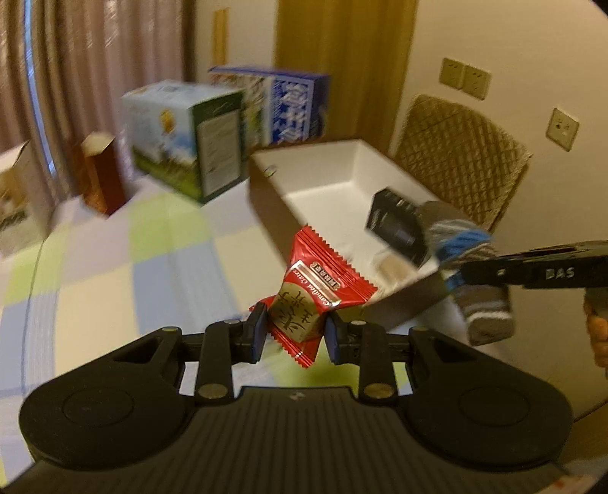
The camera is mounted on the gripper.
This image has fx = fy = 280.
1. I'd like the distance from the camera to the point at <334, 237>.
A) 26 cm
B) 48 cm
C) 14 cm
B)
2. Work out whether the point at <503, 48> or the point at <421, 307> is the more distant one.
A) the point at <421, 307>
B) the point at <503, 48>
B)
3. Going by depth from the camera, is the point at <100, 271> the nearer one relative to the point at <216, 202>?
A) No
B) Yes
B)
